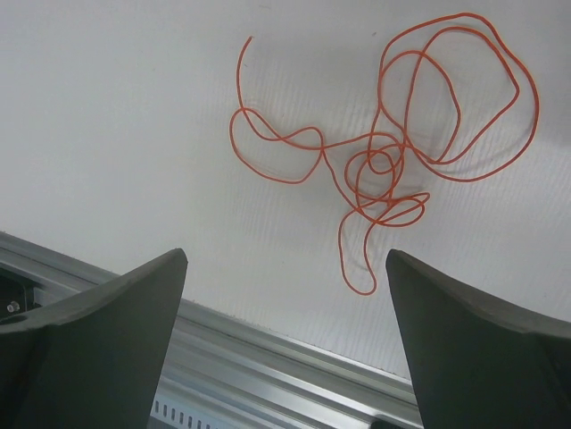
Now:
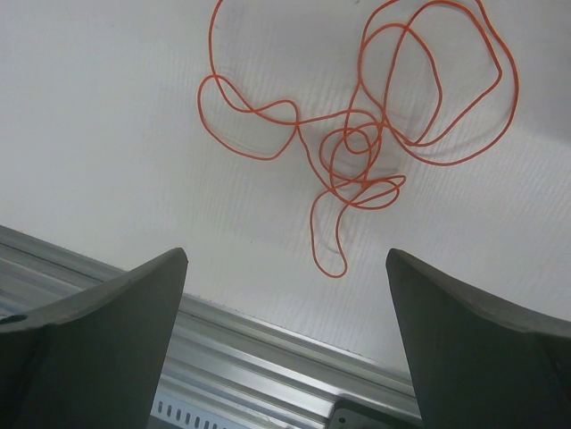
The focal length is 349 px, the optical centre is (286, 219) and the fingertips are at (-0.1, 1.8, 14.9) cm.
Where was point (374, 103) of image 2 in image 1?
[395, 125]
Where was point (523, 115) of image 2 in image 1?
[545, 129]
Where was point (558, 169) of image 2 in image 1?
out of view
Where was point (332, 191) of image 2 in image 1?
[358, 211]
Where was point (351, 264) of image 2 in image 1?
[380, 281]
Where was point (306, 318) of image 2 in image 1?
[338, 337]
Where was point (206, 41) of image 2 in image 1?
[235, 79]
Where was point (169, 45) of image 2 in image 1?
[203, 84]
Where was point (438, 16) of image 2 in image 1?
[452, 41]
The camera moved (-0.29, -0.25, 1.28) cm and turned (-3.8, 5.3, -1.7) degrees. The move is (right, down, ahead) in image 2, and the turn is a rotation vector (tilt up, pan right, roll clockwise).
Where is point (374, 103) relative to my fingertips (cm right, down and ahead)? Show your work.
Same point in image 1: (395, 125)
Lens distortion: small
Corrected for the turn = (395, 125) rotated by (3.8, -5.3, 1.7) degrees = (365, 105)
Disparity in x = 365 - 374 = -9 px, too small to triangulate
Depth by eye ~ 24.0 cm
Right of the camera = (x - centre x) * depth / focal length = (374 - 286) * 24.0 / 349 = 6.1 cm
Down from the camera = (y - centre y) * depth / focal length = (103 - 219) * 24.0 / 349 = -8.0 cm
Offset = (right, down, depth) - fingertips = (6.1, -8.0, 24.0) - (-0.1, 1.8, 14.9) = (6.2, -9.8, 9.1) cm
Is that point where the fingertips would close? no
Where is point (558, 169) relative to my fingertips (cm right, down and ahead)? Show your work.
Same point in image 1: out of view, so can't triangulate
Depth by eye ~ 22.6 cm
Right of the camera ~ 17.9 cm
Down from the camera ~ -3.3 cm
Offset = (right, down, depth) - fingertips = (17.9, -3.3, 22.6) - (-0.1, 1.8, 14.9) = (18.0, -5.1, 7.7) cm
Is that point where the fingertips would close? no
